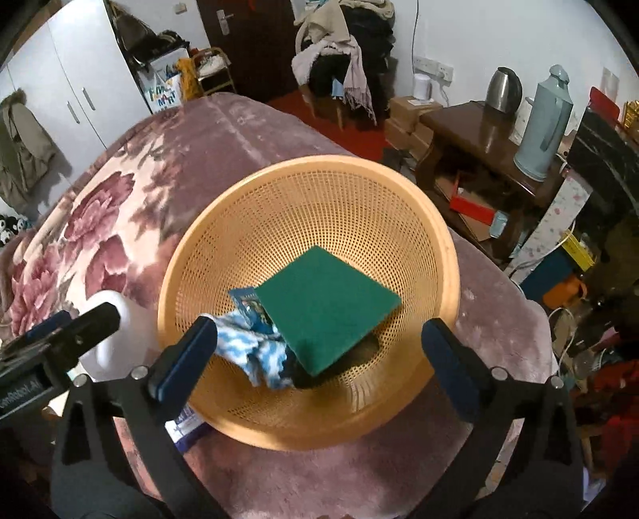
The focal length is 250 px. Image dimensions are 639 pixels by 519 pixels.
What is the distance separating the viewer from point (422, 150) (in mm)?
1122

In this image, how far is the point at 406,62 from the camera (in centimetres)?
106.8

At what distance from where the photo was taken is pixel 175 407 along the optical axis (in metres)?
0.06

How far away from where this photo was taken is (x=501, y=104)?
655 mm

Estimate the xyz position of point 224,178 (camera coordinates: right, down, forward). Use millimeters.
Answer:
(-181, -151, 451)

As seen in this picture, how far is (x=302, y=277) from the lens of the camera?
0.906 ft

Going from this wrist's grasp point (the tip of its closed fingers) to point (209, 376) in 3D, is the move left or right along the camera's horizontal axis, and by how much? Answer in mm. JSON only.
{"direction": "left", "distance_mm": 101}

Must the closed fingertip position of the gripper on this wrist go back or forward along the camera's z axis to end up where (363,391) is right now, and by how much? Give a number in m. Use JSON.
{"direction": "forward", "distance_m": 0.044}

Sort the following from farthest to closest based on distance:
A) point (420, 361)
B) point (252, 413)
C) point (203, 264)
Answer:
point (203, 264) → point (252, 413) → point (420, 361)

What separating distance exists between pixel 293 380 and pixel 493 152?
0.82 m

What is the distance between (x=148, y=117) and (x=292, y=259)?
1.18 metres

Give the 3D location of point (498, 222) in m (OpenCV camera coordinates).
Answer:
(0.692, -0.123, 0.740)

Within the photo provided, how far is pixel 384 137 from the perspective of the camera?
1.35m

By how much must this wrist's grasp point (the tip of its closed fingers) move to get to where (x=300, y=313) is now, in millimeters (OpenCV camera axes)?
(-16, 20, 105)

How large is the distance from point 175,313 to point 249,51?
7.463ft

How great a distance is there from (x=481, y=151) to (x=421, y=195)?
0.64 metres

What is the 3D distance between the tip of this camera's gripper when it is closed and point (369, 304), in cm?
9.6

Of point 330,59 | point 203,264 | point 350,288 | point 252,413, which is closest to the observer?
point 252,413

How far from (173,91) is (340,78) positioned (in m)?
1.07

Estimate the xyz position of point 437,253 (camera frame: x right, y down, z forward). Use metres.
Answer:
(0.090, -0.001, 0.167)

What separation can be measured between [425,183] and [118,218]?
1.15m

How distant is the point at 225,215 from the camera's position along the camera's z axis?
280mm

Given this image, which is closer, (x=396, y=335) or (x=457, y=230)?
(x=396, y=335)

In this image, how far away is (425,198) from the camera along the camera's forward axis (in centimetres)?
18.9

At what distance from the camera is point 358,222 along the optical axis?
27.9cm

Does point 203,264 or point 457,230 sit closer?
point 203,264

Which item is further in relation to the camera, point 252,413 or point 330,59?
point 330,59
